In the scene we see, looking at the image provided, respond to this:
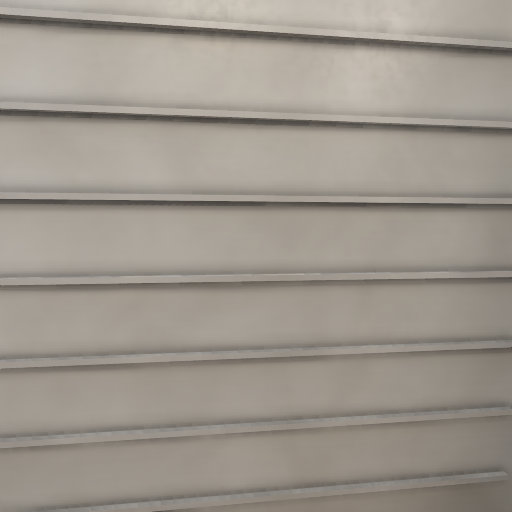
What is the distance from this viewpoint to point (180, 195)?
1.10m

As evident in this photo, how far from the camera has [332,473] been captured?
4.173ft

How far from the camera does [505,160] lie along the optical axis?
123.8 centimetres

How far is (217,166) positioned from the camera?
44.34 inches

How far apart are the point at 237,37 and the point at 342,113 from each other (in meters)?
0.32

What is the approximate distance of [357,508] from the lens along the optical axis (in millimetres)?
1297

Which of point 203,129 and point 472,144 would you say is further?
point 472,144

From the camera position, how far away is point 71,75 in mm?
1053

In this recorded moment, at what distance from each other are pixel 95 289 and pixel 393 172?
82.2 cm

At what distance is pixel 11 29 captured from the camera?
3.358 ft

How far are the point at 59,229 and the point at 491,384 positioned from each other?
1258 millimetres

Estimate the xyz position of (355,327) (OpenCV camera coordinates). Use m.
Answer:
(0.271, 0.195, 1.231)

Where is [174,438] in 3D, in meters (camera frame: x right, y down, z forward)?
(-0.215, 0.481, 1.192)

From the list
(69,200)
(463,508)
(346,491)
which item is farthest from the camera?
(463,508)

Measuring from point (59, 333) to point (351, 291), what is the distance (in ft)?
2.48

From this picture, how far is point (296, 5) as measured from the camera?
3.639 feet

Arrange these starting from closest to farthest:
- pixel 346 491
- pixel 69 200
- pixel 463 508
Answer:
pixel 69 200 → pixel 346 491 → pixel 463 508

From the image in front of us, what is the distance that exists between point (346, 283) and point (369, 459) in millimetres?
516

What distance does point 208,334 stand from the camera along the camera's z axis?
117.3cm

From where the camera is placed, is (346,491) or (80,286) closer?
(80,286)

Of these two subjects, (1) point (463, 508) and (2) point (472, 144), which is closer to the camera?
(2) point (472, 144)

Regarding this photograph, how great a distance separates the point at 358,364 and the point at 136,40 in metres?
1.00

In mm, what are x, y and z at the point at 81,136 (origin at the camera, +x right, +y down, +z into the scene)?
(-414, -283, 1072)
